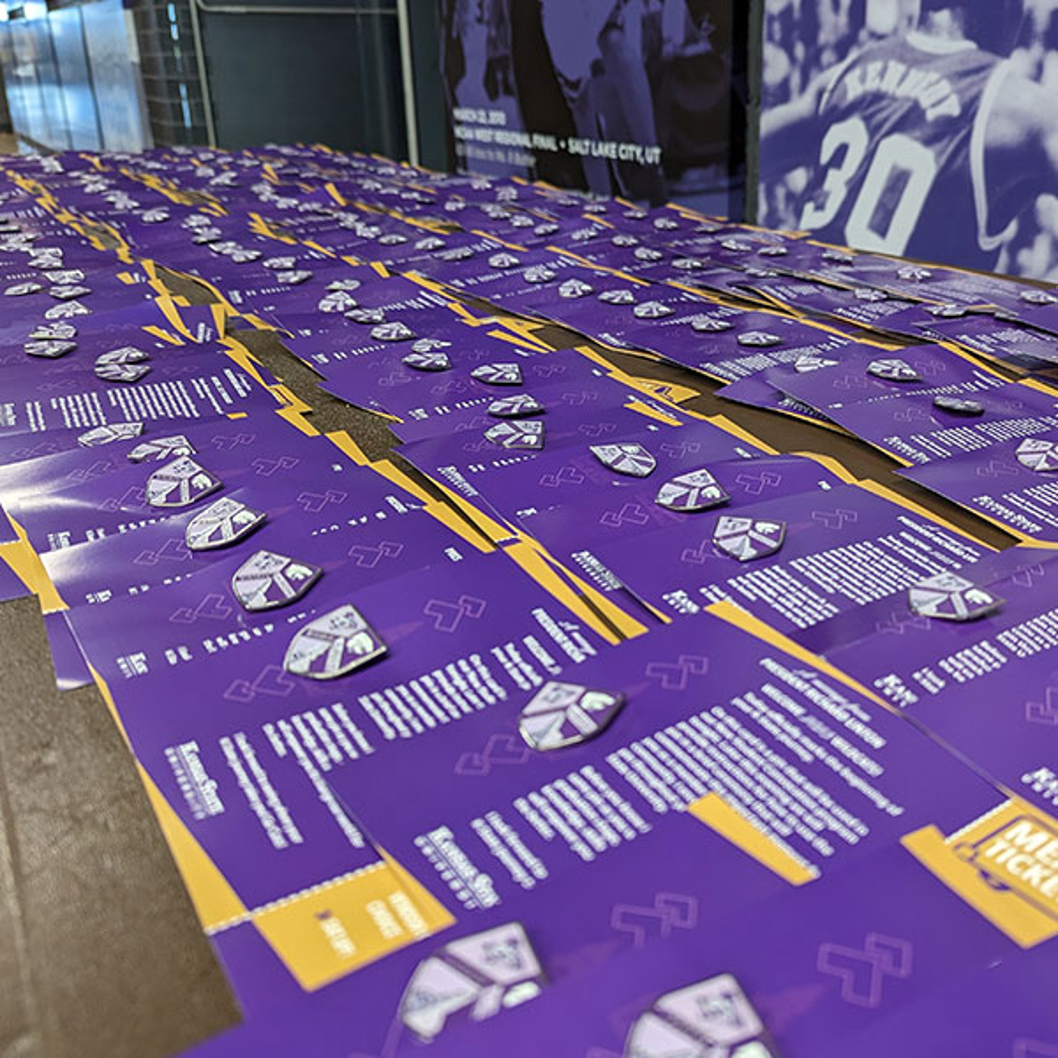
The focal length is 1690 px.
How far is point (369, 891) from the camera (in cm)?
35.8
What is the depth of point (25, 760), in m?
0.413
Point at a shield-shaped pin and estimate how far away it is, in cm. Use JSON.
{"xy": [471, 981], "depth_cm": 33.1}
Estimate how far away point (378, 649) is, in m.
0.440
